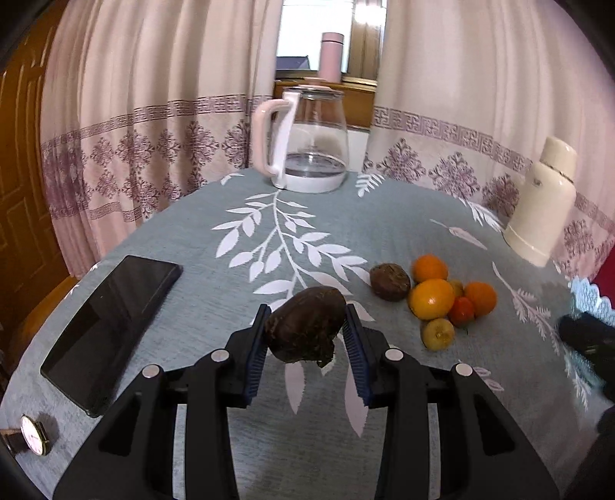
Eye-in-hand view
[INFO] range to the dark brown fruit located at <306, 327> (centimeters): 10
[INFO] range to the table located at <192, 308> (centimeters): 18
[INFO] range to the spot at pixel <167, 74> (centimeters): 47
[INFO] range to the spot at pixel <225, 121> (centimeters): 53
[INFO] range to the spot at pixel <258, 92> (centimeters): 52
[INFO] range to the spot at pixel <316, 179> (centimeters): 40
